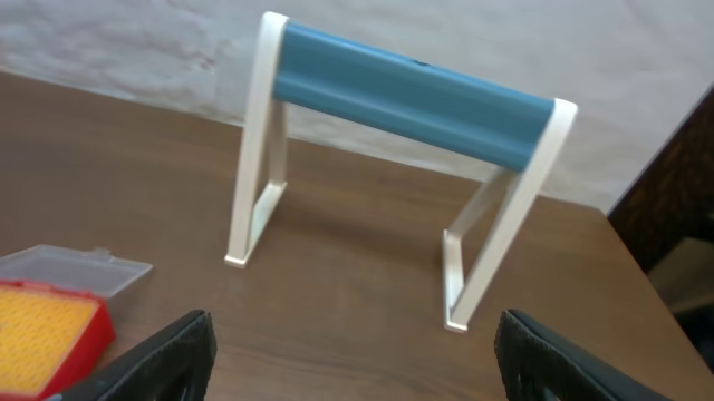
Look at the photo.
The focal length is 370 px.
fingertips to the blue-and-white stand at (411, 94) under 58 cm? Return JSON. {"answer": true}
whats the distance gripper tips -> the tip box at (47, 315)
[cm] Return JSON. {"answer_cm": 34.0}
